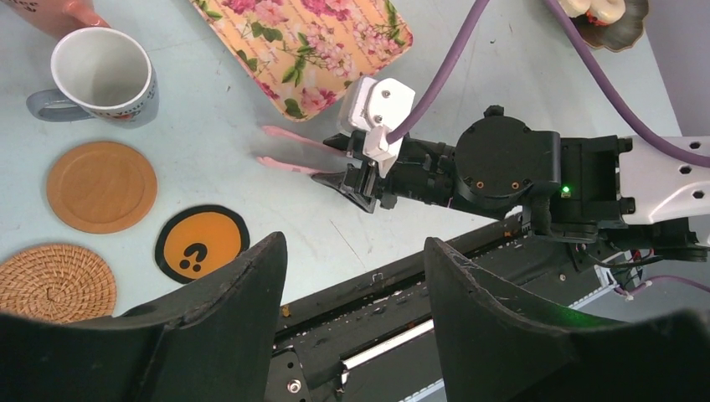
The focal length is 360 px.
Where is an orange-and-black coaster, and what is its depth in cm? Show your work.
Location: (203, 239)
Opposite edges: (157, 261), (242, 219)
Size in pixels = √((242 - 157)² + (261 - 219)²) = 95 px
Actual size ≈ 9.2 cm
Distance = focal length × actual size / size in pixels = 360 × 9.2 / 95 = 34.9 cm
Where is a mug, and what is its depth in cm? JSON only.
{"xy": [105, 77], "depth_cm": 33.1}
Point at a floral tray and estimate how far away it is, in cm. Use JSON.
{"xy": [306, 43], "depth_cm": 43.5}
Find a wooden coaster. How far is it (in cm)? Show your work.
Location: (102, 182)
Opposite edges: (102, 141), (102, 233)
Size in pixels = 233 - 141 = 92 px
Actual size ≈ 8.9 cm
Distance = focal length × actual size / size in pixels = 360 × 8.9 / 92 = 34.8 cm
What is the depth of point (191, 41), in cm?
39.4
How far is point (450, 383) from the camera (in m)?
0.108
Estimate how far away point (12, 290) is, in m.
0.311
